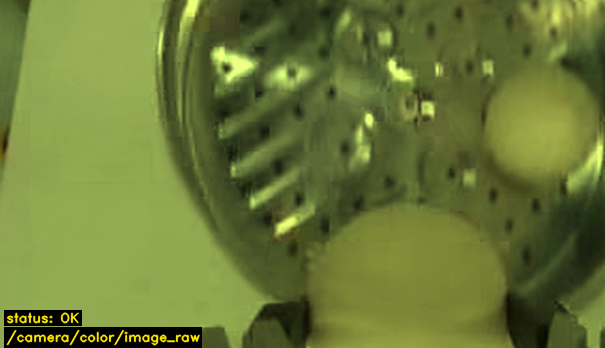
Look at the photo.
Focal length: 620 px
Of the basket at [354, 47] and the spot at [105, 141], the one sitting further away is the spot at [105, 141].
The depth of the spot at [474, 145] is 0.40 metres.
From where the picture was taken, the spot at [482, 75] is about 0.40 metres away.
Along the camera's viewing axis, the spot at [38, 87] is 0.54 metres out.
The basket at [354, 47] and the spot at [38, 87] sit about 0.28 metres from each other.
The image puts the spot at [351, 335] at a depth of 0.23 metres.
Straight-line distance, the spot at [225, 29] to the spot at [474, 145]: 0.18 metres.
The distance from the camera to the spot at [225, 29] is 0.40 metres.
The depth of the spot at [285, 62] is 0.40 metres.
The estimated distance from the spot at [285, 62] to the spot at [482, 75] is 0.13 metres.
